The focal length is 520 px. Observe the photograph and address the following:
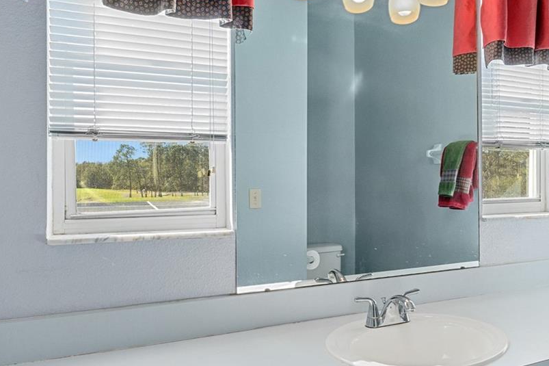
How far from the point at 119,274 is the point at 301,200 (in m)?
0.56

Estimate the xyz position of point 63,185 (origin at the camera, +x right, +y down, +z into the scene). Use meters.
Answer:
(-0.55, 0.01, 1.45)

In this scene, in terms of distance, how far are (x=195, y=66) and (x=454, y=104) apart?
98 centimetres

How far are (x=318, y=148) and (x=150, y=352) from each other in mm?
748

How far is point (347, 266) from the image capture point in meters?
1.67

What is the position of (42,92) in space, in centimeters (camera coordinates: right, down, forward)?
(-58, -23, 141)

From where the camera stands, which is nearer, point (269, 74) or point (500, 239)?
point (269, 74)

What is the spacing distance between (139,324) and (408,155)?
1024 millimetres

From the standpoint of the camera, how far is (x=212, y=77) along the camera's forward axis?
1560 mm

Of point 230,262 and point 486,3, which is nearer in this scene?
point 230,262

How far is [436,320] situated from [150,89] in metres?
1.08

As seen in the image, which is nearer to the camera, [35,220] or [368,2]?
[35,220]

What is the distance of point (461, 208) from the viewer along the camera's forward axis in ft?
6.19

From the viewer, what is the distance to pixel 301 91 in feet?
5.27

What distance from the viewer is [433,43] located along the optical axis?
1867mm

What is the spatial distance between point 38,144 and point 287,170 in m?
0.67

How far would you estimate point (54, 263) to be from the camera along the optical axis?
4.59 feet

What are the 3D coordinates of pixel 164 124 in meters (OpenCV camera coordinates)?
(-0.30, -0.16, 1.52)

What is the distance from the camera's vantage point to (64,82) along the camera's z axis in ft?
4.71

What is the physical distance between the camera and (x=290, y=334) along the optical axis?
1.48 m

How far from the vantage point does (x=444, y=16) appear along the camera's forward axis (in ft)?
6.19
